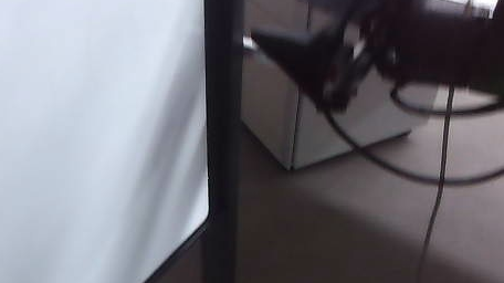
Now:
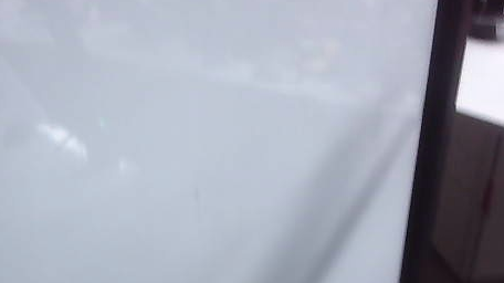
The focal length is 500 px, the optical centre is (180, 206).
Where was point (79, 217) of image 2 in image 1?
out of view
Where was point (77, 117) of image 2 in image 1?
out of view
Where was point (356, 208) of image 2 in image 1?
[119, 37]
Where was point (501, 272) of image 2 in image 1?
[318, 156]
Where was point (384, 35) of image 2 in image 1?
out of view
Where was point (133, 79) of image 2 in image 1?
out of view
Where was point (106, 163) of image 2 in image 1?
out of view
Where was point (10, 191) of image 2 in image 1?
out of view
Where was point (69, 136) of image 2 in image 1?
out of view
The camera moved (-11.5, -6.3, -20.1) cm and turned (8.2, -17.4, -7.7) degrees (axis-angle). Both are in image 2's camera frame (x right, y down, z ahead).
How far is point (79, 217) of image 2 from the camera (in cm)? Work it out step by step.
In image 1: out of view, so can't triangulate
Estimated depth ≈ 34.2 cm
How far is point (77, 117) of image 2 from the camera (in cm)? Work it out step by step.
In image 1: out of view, so can't triangulate
Estimated depth ≈ 31.4 cm
